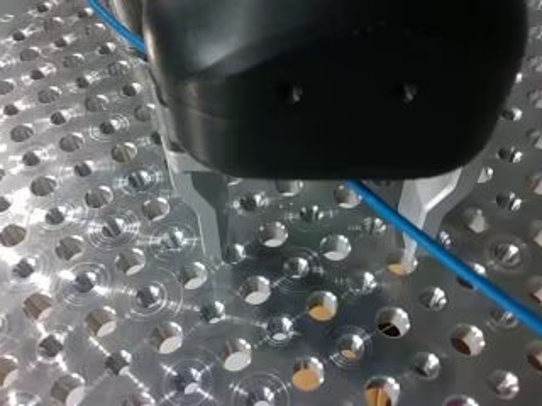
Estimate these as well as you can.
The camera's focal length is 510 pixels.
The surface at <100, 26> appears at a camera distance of 0.227 metres.
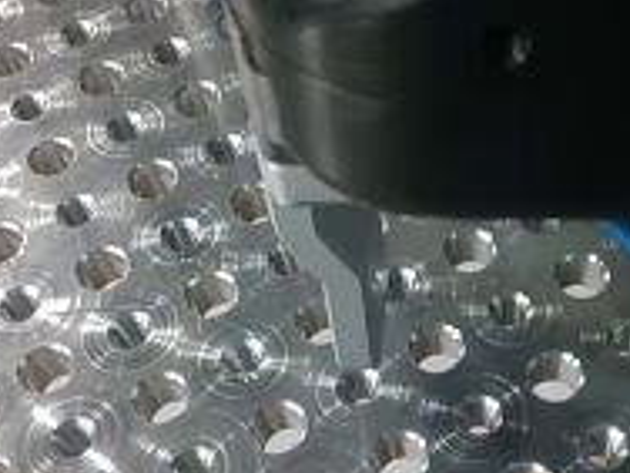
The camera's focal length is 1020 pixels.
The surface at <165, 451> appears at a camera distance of 0.164 metres.
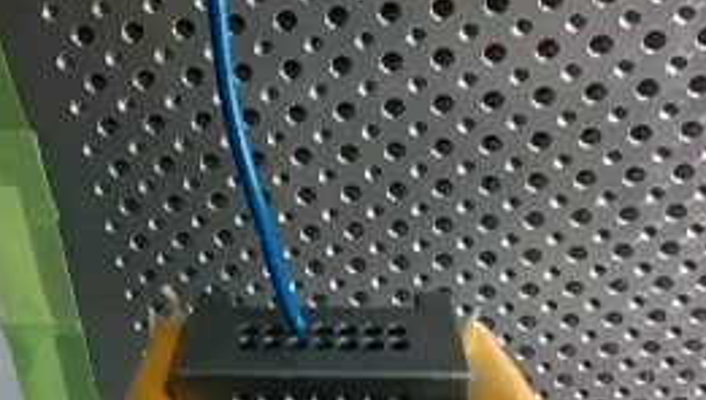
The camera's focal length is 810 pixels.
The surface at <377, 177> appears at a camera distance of 0.355 metres.
